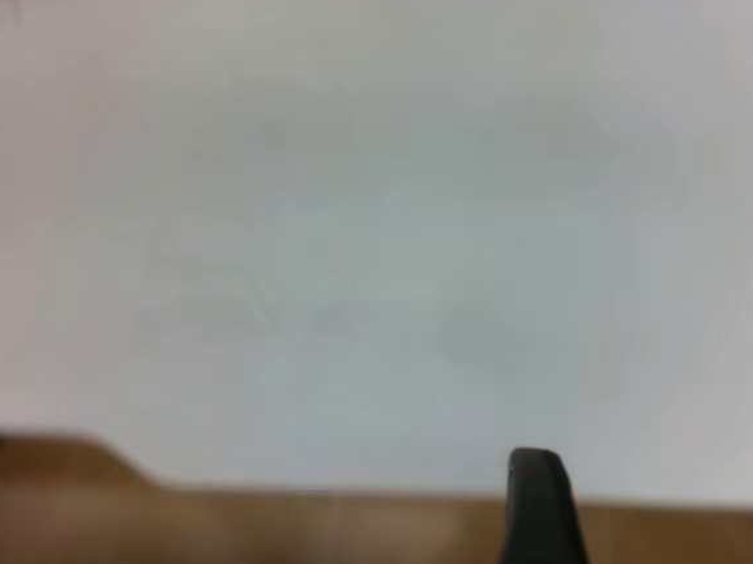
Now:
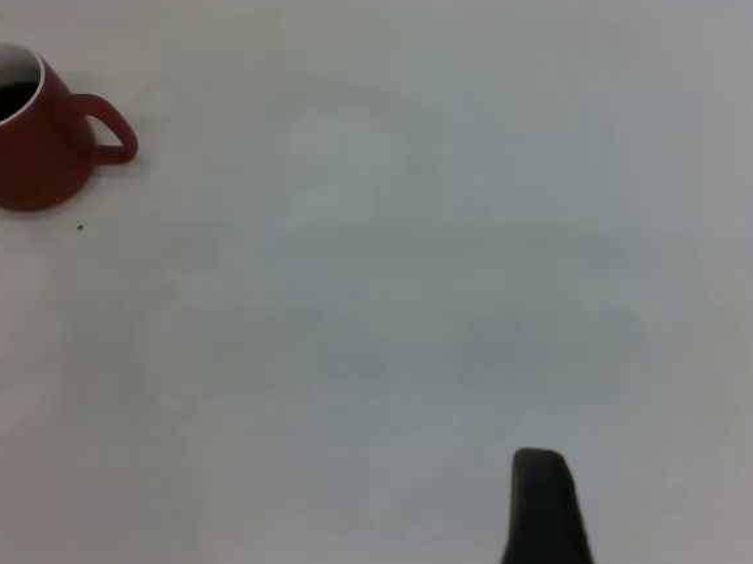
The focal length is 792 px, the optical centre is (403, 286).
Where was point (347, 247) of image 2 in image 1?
[346, 51]
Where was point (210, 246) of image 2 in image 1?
[187, 46]
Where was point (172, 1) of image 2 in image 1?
out of view
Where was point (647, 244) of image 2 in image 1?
[691, 52]
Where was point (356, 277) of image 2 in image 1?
[356, 88]
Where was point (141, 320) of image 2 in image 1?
[115, 135]
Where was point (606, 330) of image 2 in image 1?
[635, 155]
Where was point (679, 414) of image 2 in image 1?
[706, 249]
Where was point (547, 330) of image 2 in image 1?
[569, 154]
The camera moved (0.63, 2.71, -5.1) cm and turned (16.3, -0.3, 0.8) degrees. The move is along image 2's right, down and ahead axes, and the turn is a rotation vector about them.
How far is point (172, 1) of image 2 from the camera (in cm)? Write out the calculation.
Match in image 1: out of view, so can't triangulate
Estimated depth ≈ 68.7 cm
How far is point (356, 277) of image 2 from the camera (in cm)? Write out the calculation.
Match in image 1: (356, 88)
Lens distortion: small
Corrected for the turn = (356, 88) rotated by (-16.3, 0.3, -0.8) degrees = (360, 318)
Shift in y = 318 − 277 = 41 px
Pixels from centre = 318 − 286 = 32 px
Depth = (focal length × move down − pixels from centre × move ahead) ÷ shift = (792 × 2.71 − 32 × (-5.1)) ÷ 41 = (2146.32 − (-163.2)) ÷ 41 = 2309.52 ÷ 41 = 56.3 cm
